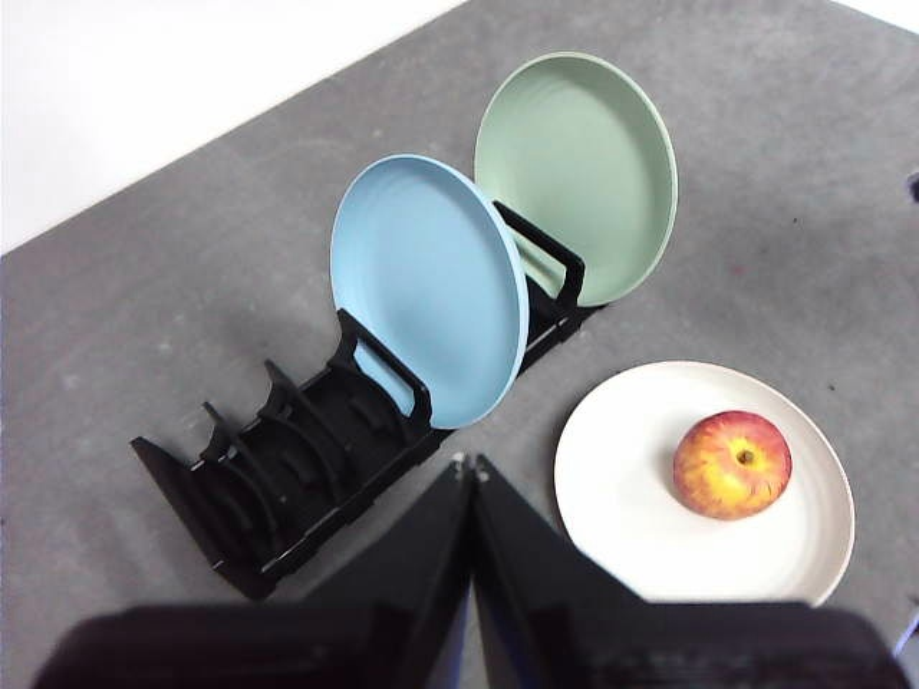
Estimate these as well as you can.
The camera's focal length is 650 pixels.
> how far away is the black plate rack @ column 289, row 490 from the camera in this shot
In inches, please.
19.1 inches
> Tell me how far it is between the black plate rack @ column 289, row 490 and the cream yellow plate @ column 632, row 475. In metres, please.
0.257 metres
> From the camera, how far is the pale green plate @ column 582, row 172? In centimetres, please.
53.4 centimetres
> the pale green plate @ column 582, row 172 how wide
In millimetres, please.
189 millimetres
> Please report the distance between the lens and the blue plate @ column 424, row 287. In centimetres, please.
49.9 centimetres
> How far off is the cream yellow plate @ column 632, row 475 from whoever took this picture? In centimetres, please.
49.4 centimetres
